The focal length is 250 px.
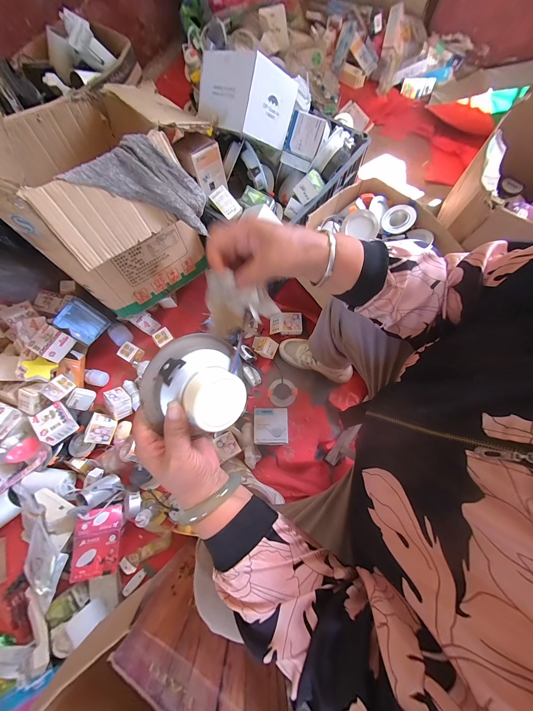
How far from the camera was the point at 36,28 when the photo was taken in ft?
3.120

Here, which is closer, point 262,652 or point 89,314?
point 262,652

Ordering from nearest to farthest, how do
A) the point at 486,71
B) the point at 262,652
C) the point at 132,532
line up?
the point at 262,652
the point at 132,532
the point at 486,71

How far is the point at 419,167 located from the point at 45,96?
1387mm

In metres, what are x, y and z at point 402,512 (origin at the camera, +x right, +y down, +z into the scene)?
(0.121, 0.139, 0.225)

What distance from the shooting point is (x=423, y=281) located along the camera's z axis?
0.303m

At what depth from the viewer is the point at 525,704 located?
4.72 inches

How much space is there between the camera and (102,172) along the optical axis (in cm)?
48.6

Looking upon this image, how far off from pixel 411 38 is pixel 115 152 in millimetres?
1506

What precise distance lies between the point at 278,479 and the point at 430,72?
1803 millimetres

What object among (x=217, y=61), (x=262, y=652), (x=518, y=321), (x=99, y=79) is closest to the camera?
(x=518, y=321)

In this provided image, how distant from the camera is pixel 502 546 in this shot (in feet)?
0.495

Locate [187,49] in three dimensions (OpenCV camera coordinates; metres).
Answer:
(-0.314, -1.224, 1.014)

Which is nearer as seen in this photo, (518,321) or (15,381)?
(518,321)

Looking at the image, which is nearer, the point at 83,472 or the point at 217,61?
the point at 217,61

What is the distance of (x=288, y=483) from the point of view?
749 mm

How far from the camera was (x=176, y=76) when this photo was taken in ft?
4.451

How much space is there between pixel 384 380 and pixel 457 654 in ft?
1.071

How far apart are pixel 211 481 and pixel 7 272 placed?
0.967m

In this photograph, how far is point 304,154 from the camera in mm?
689

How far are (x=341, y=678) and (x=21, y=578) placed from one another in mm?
963

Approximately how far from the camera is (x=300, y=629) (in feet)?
0.751

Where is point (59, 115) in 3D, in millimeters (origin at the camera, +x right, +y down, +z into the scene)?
(-605, -700, 740)
